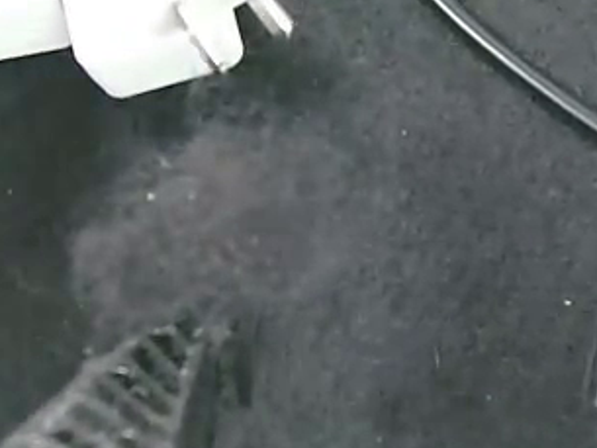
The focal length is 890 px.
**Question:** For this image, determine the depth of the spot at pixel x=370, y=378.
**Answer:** About 0.168 metres.

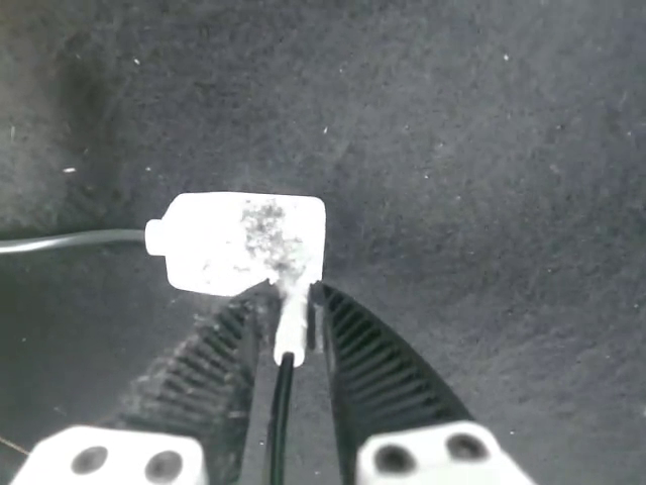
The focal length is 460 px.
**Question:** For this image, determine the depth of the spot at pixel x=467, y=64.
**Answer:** About 0.129 metres.

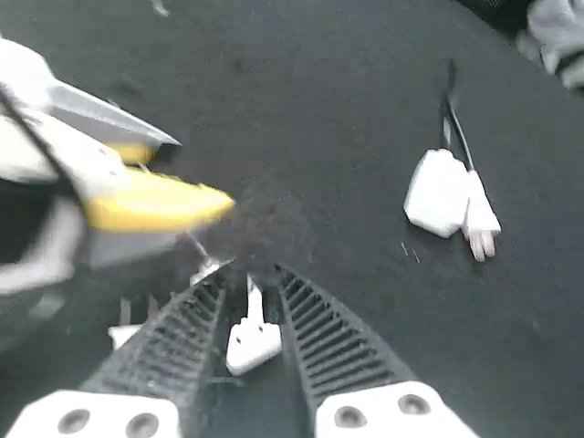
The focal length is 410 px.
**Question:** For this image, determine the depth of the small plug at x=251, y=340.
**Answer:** About 0.200 metres.

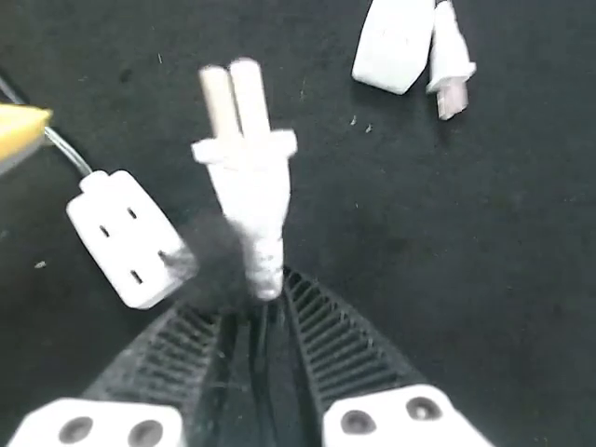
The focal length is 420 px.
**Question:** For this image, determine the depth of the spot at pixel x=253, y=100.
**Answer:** About 0.090 metres.

